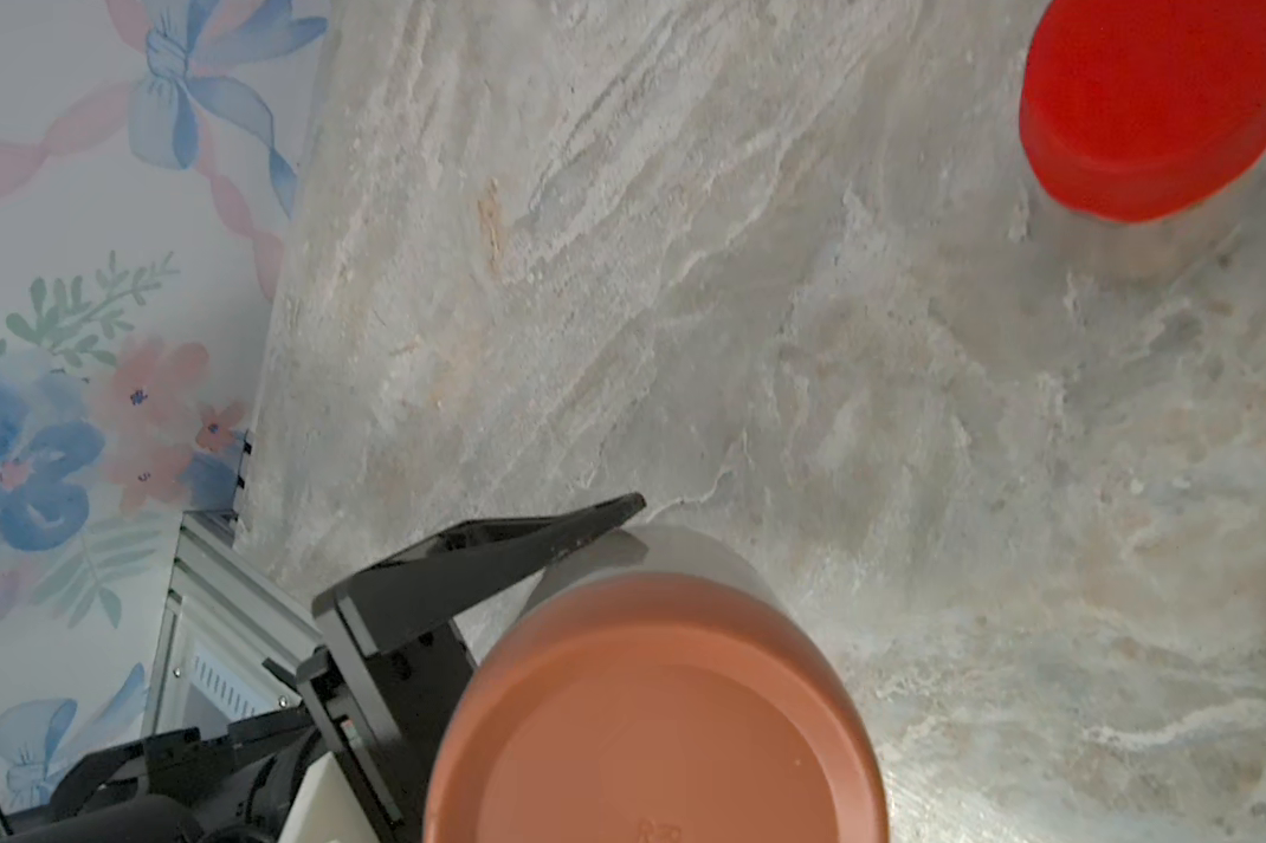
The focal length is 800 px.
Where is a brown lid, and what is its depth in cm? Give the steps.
Position in the image: (653, 792)
Endpoints: (426, 826), (885, 826)
Span in the image = 885 - 426 = 459 px
Actual span ~ 7.6 cm
Depth = focal length * actual span / span in the image = 800 * 7.6 / 459 = 13.2 cm
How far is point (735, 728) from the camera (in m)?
0.130
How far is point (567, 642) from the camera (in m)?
0.128
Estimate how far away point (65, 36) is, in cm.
52.5
